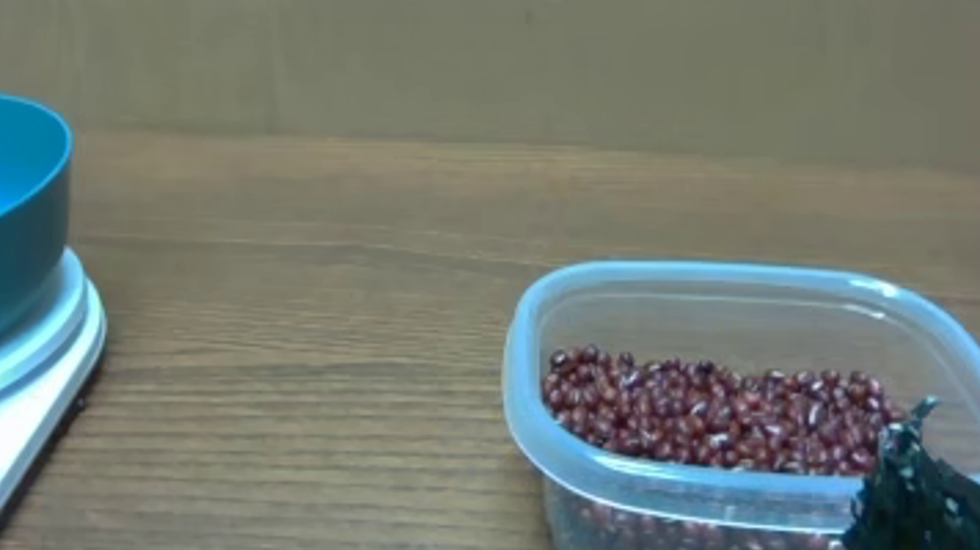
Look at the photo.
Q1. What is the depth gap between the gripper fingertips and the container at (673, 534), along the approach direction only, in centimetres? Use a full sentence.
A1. The forward distance from the fingertips along the approach axis to the container at (673, 534) is 12.1 cm.

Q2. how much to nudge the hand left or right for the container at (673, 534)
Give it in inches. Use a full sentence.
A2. To be in line with the container at (673, 534), the fingertips should slide 2.8 in to the right.

